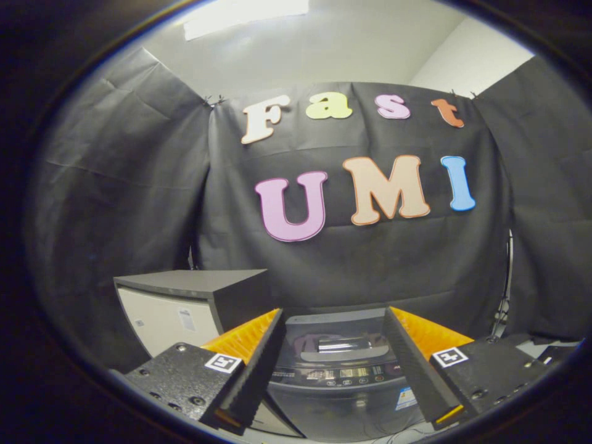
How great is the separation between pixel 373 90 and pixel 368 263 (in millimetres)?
1002

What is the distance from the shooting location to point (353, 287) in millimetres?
712

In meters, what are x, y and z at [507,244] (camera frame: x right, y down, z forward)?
(0.997, 0.113, 0.559)

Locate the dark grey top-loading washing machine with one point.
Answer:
(341,376)

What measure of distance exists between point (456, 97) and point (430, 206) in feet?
3.039

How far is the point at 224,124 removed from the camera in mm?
956

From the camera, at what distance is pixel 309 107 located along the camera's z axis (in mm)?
852

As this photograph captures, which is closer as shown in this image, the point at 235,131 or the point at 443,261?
the point at 443,261

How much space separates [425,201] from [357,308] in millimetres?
562

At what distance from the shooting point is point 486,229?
1.939 ft

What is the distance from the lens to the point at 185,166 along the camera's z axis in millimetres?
824

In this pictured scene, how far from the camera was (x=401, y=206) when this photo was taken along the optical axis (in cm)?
69.4

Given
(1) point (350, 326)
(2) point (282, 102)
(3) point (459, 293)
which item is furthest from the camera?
(2) point (282, 102)

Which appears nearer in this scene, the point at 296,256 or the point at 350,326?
the point at 350,326

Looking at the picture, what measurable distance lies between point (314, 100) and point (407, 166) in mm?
604

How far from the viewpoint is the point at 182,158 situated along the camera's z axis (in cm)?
80.9

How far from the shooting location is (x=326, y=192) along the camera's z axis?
0.773 m

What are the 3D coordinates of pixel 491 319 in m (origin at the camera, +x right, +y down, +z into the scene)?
(0.949, 0.573, 0.520)
